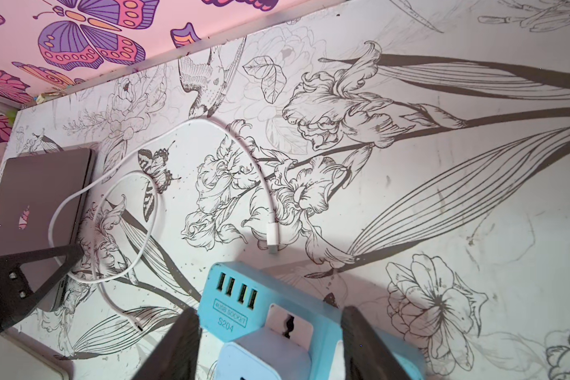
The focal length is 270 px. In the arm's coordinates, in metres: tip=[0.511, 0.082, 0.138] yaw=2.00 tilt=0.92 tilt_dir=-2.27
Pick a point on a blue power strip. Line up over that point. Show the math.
Blue power strip: pixel (241, 293)
Where the gripper would land: (353, 298)
Error right in the image ≈ -0.077 m
Error up in the image ≈ 0.001 m
Image right, in the arm's axes = (cos(yaw), sin(yaw)) = (cos(2.00), sin(2.00)) = (-0.416, 0.909)
Image up, in the arm's axes = (-sin(yaw), cos(yaw)) = (-0.909, -0.416)
Move = error right · image right + error up · image up = -0.077 · (-0.416, 0.909) + 0.001 · (-0.909, -0.416) = (0.031, -0.070) m
Goal = tip + move = (0.511, 0.082) + (0.031, -0.070) = (0.542, 0.012) m
Length of the move = √(0.031² + (-0.070)²) = 0.077 m
Lined up before the move (within 0.02 m)? 0.077 ≥ 0.02, so no
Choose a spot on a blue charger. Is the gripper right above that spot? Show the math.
Blue charger: pixel (281, 362)
Where the gripper would land: (353, 298)
Error right in the image ≈ -0.029 m
Error up in the image ≈ -0.029 m
Image right, in the arm's axes = (cos(yaw), sin(yaw)) = (cos(2.00), sin(2.00)) = (-0.416, 0.909)
Image up, in the arm's axes = (-sin(yaw), cos(yaw)) = (-0.909, -0.416)
Move = error right · image right + error up · image up = -0.029 · (-0.416, 0.909) + (-0.029) · (-0.909, -0.416) = (0.038, -0.014) m
Goal = tip + move = (0.511, 0.082) + (0.038, -0.014) = (0.549, 0.068) m
Length of the move = √(0.038² + (-0.014)²) = 0.040 m
Lined up (within 0.02 m)? 0.040 ≥ 0.02, so no
